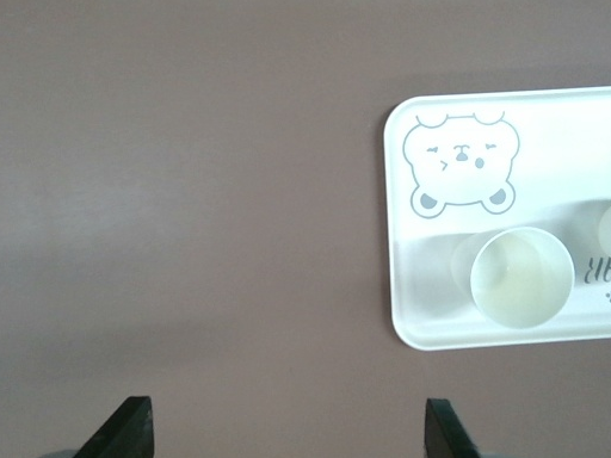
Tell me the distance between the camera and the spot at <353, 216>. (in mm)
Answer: 412
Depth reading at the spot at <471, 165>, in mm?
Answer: 405
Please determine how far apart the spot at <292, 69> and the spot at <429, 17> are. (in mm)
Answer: 126
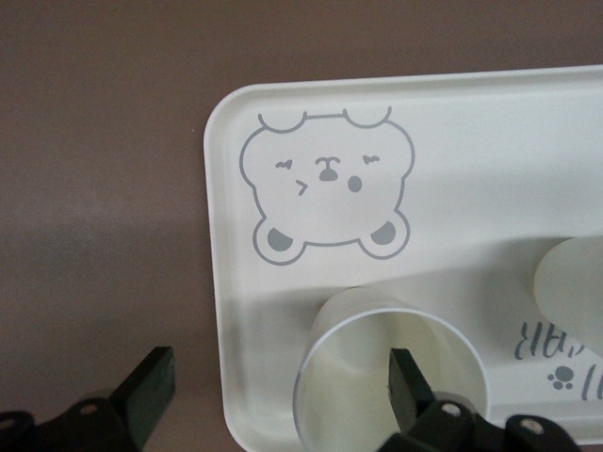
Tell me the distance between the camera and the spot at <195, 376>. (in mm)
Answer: 228
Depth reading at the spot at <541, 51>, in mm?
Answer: 215
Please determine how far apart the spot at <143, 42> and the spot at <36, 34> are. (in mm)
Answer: 64
